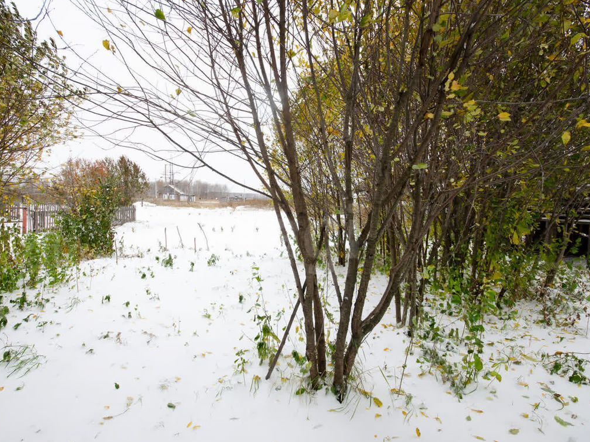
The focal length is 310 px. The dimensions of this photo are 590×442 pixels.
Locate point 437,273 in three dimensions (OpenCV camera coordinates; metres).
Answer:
(2.00, 0.73, 4.42)

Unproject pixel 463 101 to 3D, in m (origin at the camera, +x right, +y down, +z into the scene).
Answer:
(0.87, -0.63, 1.64)

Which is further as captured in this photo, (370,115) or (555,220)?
(555,220)

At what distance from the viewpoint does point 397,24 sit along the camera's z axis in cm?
259

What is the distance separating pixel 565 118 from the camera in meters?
2.08

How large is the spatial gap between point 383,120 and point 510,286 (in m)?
3.02

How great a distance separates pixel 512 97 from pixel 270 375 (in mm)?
3317

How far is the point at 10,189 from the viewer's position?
12.0 ft

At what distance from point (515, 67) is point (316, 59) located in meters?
2.59

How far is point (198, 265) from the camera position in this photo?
221 inches

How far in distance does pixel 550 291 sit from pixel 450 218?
1.87m

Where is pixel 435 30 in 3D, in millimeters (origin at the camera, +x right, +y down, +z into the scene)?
(620, -851, 1395)

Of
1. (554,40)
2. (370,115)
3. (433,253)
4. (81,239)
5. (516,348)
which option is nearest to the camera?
(370,115)

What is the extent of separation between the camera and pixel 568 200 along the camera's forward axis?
15.1 feet

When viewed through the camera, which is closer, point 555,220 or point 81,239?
point 555,220

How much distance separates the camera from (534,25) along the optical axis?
5.31ft

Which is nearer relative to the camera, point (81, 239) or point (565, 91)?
point (565, 91)

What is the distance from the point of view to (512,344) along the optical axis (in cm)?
325

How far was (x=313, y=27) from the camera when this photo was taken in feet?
6.80

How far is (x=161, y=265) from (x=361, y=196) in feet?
12.4

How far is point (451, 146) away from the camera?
2.50 meters

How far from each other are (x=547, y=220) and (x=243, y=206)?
25588 millimetres

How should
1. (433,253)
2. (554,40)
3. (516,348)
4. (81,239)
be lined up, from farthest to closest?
(81,239) → (433,253) → (516,348) → (554,40)
